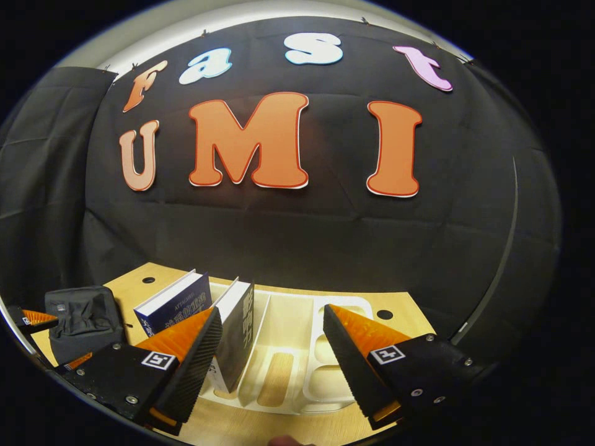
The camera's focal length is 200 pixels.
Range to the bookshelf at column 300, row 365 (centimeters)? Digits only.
31.2
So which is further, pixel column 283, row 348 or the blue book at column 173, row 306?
pixel column 283, row 348
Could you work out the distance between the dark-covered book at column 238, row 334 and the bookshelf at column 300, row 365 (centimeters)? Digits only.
18.5
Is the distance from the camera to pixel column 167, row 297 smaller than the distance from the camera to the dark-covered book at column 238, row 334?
yes
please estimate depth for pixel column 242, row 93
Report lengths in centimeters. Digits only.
42.6
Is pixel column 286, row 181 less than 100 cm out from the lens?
yes
